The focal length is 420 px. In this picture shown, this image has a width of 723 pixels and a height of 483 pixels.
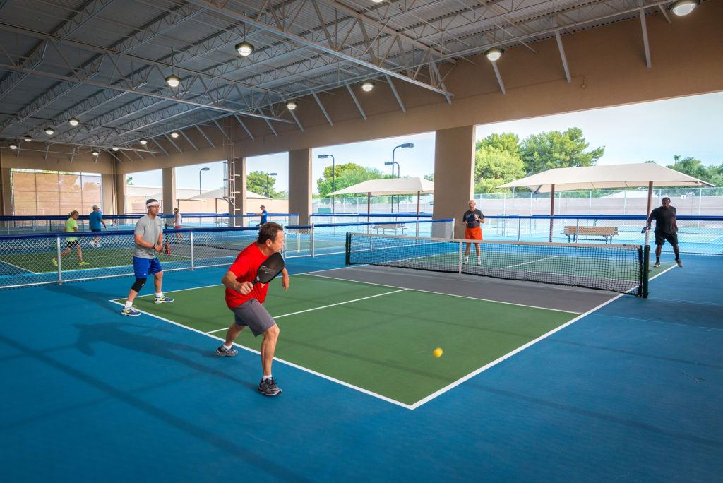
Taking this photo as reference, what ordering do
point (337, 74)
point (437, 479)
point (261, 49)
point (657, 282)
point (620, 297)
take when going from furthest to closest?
point (337, 74) → point (261, 49) → point (657, 282) → point (620, 297) → point (437, 479)

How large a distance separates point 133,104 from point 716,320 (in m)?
30.4

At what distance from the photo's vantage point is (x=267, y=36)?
53.8 feet

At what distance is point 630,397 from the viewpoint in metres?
4.04

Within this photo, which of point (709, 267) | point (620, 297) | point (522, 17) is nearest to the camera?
point (620, 297)

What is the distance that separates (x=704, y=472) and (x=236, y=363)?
170 inches

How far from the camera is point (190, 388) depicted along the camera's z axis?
4.21m

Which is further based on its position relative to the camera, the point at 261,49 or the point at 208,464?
the point at 261,49

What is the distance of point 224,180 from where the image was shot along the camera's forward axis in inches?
1195

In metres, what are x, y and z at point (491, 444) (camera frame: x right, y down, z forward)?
(1.00, 1.56, 3.24)

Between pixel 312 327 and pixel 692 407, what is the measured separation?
178 inches

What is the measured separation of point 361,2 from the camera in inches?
544

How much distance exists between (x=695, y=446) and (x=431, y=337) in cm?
309

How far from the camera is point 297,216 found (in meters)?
25.0

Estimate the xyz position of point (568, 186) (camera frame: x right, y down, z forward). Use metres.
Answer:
(9.52, -2.52, 19.41)

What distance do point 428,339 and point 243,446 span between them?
10.5 feet

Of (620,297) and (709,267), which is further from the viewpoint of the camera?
(709,267)

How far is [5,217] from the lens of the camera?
59.2 ft

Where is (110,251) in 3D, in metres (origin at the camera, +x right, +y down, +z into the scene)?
(-10.45, 0.43, 17.53)

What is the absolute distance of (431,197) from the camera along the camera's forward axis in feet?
175

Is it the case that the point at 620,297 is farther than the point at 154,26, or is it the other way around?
the point at 154,26

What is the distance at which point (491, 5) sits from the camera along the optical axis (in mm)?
13539

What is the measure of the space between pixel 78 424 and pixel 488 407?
3.52 m
